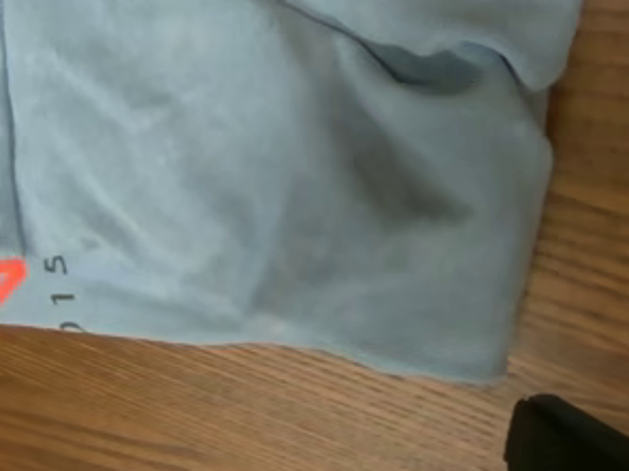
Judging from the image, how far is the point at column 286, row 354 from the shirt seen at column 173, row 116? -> 11.5 cm.
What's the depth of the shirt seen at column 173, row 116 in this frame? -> 22.9 cm.
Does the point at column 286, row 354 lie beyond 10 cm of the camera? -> Yes.
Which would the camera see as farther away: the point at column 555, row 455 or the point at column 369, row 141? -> The point at column 369, row 141.
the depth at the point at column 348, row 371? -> 28.7 cm.
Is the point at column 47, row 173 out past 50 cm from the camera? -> No.
